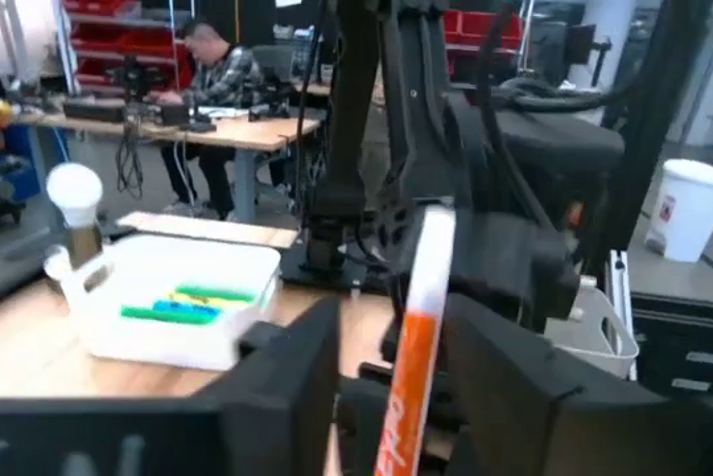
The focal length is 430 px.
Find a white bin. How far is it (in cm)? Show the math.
Pixel: (699, 187)
Endpoints: (680, 261), (704, 164)
Size in the image = √((704 - 680)² + (261 - 164)²) = 100 px
Actual size ≈ 66.0 cm
Depth = focal length · actual size / size in the image = 430 · 66.0 / 100 = 283.8 cm
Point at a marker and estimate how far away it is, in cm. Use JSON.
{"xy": [416, 324], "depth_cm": 11.7}
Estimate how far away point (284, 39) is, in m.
4.250
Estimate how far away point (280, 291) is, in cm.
58.2
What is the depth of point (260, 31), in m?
4.203
